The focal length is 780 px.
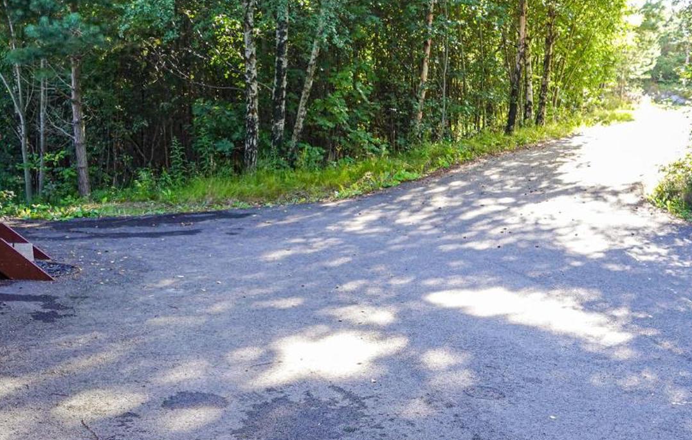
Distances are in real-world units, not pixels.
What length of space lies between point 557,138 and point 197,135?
11309 millimetres

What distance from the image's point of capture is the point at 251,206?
42.2 feet

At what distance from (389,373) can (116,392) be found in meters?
1.72

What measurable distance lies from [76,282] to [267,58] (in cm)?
1010

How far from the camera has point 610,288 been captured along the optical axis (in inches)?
306

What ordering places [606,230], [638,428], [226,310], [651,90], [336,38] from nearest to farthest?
[638,428]
[226,310]
[606,230]
[336,38]
[651,90]

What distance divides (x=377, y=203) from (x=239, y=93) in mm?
5503

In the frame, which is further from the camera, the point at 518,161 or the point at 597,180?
the point at 518,161

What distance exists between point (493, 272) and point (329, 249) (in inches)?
80.2

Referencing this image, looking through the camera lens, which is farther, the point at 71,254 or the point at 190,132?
the point at 190,132

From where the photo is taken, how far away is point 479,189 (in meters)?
14.3

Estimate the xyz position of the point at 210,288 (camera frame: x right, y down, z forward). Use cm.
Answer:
(-125, 64, 737)

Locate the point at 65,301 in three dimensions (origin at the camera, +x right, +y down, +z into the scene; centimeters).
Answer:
(-232, 68, 672)

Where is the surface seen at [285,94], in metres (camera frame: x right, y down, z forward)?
(-1.20, -2.52, 15.68)

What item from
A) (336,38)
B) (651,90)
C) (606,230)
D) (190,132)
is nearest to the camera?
(606,230)

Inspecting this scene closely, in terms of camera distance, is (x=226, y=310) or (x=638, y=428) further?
(x=226, y=310)

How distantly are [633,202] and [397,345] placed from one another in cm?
866

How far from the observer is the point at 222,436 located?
167 inches

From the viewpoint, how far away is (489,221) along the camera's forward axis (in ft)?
37.4

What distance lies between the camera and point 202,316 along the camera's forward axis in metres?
6.44

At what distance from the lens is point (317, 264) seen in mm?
8471

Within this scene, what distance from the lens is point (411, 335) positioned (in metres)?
6.08

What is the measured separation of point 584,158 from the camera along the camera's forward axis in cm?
1834
